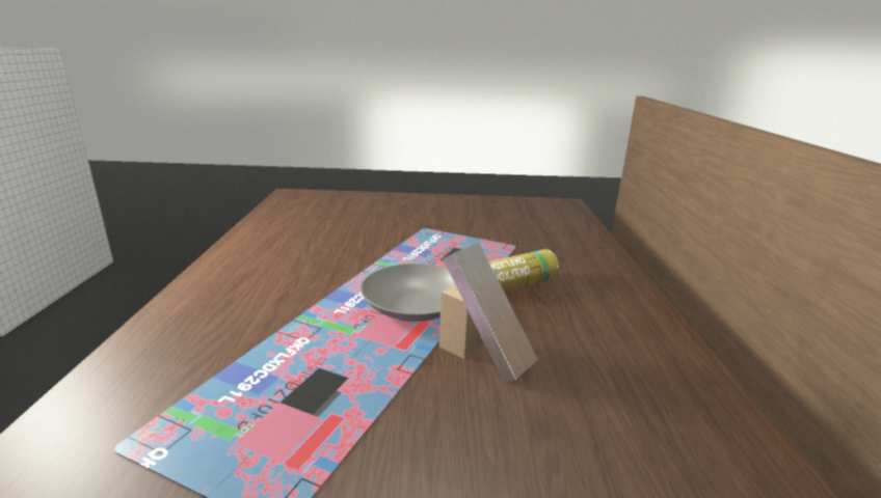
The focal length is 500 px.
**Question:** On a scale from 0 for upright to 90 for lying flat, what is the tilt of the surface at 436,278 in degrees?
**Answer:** 44 degrees.

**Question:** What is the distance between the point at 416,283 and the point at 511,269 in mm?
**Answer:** 155 mm.

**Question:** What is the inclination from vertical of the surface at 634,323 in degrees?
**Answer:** 90 degrees.

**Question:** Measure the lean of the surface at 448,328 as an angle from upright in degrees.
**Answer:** 0 degrees.

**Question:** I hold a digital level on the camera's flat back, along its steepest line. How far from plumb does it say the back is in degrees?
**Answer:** 23 degrees.

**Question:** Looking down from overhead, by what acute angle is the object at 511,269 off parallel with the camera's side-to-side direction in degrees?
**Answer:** 30 degrees.

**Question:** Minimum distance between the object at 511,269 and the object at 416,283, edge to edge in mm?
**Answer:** 37 mm.

